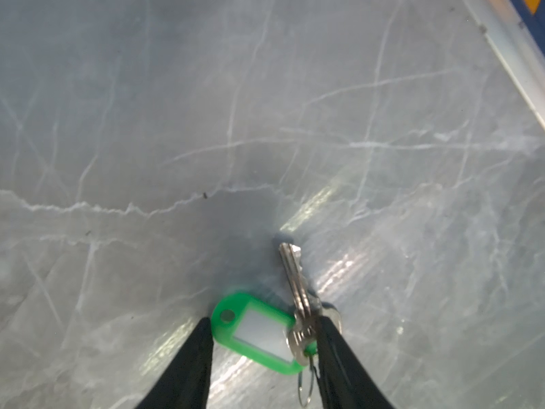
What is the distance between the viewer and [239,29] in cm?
7.9

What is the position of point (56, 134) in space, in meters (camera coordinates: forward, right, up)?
(0.081, -0.079, 0.024)

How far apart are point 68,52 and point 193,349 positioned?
0.343 ft

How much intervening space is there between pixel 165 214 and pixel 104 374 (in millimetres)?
73

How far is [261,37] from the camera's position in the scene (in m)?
0.080

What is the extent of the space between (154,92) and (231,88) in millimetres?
28

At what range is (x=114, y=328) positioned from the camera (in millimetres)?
95

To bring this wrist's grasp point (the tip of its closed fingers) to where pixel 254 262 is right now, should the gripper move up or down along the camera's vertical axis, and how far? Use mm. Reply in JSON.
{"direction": "up", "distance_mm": 25}

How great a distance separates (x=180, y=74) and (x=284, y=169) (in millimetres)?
50

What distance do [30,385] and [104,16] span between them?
0.143m

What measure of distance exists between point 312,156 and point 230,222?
0.132 feet

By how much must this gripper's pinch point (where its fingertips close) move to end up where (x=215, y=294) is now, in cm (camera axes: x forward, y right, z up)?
(0.0, -1.9, 1.3)

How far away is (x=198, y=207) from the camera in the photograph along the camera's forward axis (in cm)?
8.9

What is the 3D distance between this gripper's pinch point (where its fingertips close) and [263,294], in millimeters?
12

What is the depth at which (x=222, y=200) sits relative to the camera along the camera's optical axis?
8.9cm

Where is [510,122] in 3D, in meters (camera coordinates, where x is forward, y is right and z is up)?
(0.093, 0.094, 0.030)

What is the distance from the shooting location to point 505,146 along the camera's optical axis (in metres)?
0.094

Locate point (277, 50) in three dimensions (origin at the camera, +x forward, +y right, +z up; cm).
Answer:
(8.1, 0.2, 5.2)

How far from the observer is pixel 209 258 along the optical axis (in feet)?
0.305

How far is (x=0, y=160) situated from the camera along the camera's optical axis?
81 mm

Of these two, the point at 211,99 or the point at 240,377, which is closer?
the point at 211,99

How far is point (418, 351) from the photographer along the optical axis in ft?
0.354

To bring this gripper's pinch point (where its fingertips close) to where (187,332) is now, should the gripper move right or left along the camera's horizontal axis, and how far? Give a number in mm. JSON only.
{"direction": "left", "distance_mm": 32}

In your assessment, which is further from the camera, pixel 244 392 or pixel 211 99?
pixel 244 392
